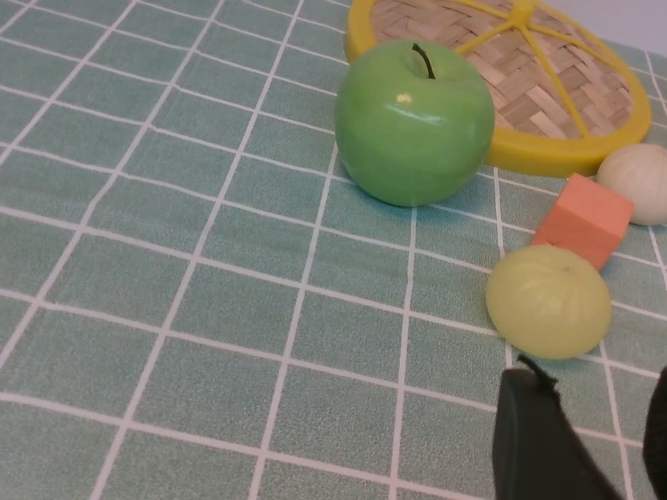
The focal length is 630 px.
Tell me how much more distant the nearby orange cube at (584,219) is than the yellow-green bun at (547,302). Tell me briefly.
43 millimetres, approximately.
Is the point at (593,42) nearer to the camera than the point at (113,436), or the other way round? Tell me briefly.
Going with the point at (113,436).
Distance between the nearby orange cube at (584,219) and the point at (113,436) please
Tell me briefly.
Roughly 228 millimetres.
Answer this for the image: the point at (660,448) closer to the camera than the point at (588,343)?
yes
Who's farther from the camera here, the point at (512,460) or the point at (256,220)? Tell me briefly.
Probably the point at (256,220).
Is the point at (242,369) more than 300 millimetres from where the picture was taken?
no
